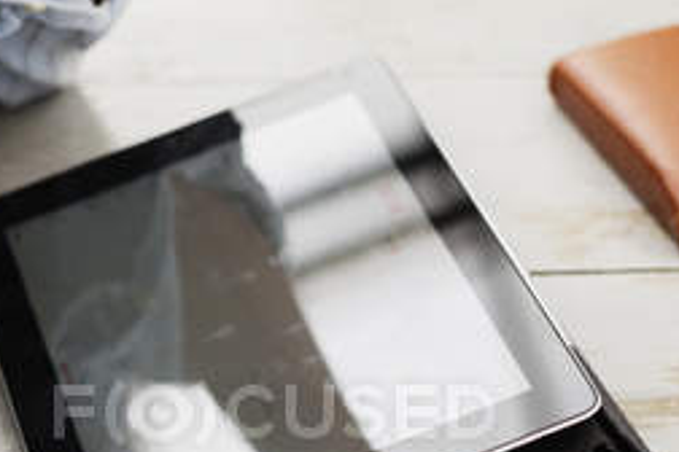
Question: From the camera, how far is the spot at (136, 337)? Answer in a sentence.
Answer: Looking through the camera, the spot at (136, 337) is about 0.741 m away.

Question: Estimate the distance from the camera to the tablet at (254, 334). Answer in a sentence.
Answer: Judging by eye, the tablet at (254, 334) is 0.735 m from the camera.

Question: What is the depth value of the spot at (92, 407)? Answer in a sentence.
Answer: In this image, the depth of the spot at (92, 407) is roughly 0.728 m.

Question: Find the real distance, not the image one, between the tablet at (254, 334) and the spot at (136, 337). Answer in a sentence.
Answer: In the real scene, the tablet at (254, 334) and the spot at (136, 337) are separated by 0.043 m, point to point.

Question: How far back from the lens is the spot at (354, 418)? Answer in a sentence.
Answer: Relative to the camera, the spot at (354, 418) sits at a depth of 0.709 m.

